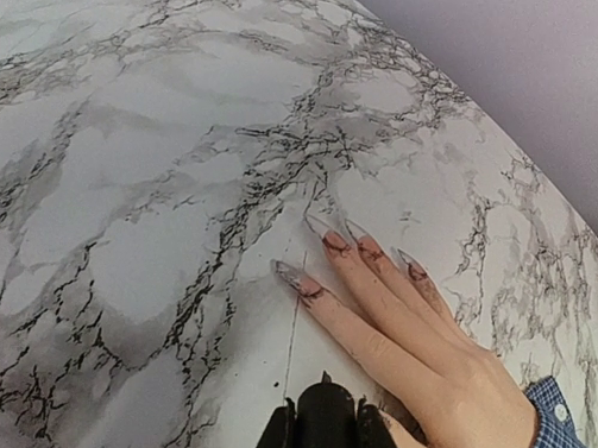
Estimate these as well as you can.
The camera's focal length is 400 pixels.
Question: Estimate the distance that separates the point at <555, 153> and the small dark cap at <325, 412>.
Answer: roughly 48.7 cm

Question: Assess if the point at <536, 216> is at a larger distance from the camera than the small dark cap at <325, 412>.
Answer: yes

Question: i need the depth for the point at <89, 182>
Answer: roughly 16.5 cm

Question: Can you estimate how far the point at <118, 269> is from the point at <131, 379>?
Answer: roughly 4.5 cm

